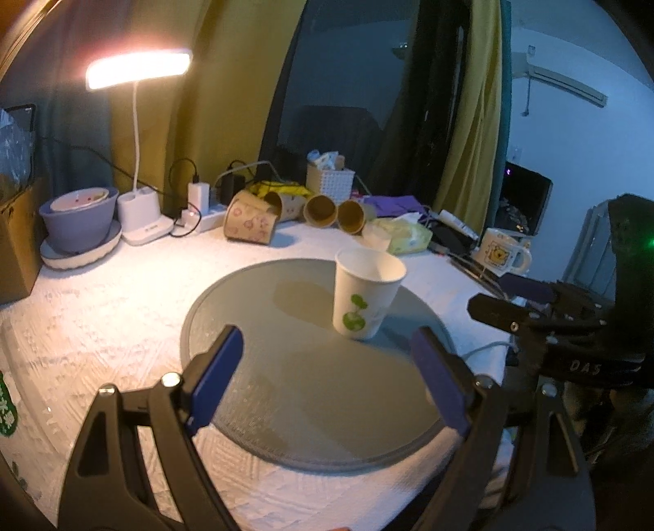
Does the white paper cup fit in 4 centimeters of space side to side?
No.
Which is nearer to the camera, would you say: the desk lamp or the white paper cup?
white paper cup
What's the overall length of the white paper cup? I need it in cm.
9.9
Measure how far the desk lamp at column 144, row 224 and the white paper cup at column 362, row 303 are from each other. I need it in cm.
41.8
